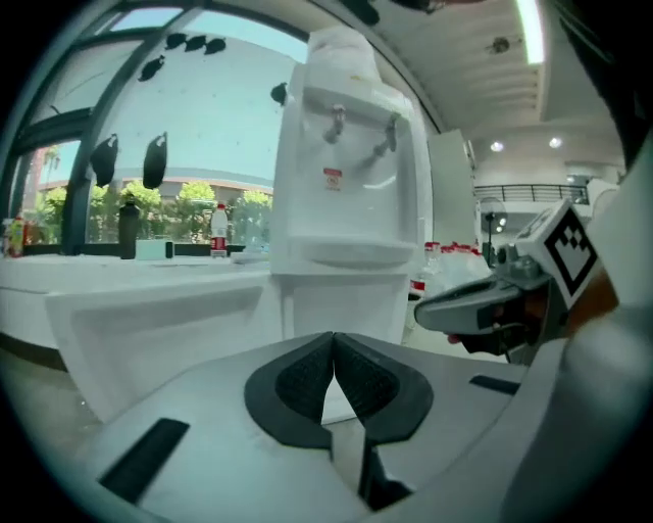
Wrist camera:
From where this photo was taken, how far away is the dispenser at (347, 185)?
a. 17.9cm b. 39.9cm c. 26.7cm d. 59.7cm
c
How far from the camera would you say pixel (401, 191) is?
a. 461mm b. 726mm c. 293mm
c
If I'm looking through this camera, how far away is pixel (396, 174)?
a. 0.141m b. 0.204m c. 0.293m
c
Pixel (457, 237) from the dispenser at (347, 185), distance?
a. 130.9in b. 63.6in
b
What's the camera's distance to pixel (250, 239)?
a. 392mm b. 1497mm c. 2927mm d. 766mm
d
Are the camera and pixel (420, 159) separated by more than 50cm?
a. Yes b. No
b
